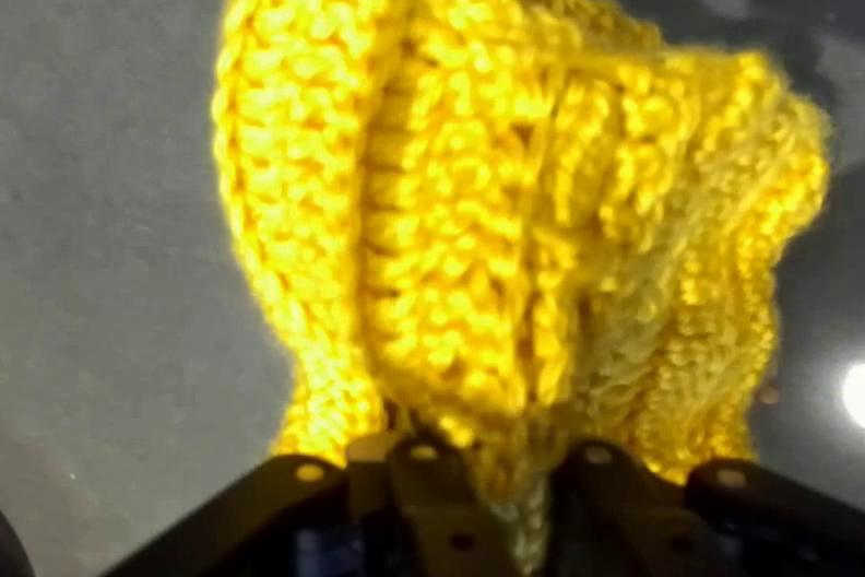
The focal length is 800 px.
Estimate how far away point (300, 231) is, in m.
0.13
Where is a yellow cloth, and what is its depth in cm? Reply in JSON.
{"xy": [524, 180], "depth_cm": 12.7}
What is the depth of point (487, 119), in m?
0.13
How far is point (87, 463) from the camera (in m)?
0.31
